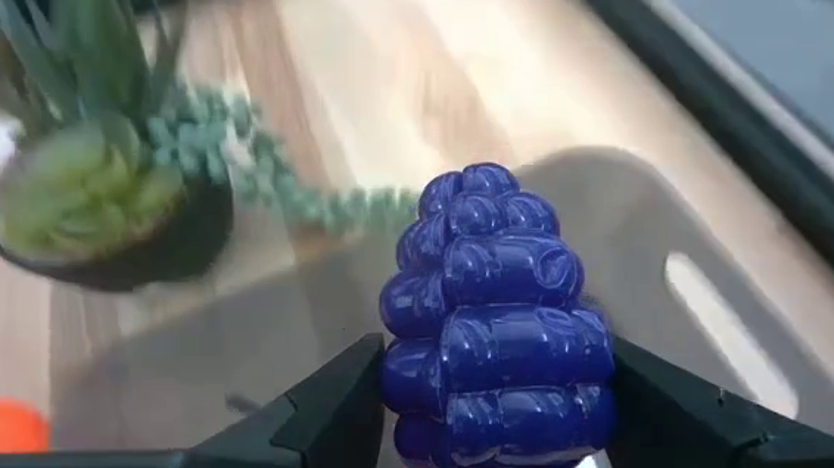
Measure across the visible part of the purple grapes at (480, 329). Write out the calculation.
Actual size ≈ 4.1 cm
Edge pixels: (390, 331), (609, 328)
Apparent size = √((609 - 390)² + (331 - 328)²) = 219 px
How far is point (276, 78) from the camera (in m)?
0.32
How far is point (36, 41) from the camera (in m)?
0.18
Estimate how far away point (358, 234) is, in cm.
25.1
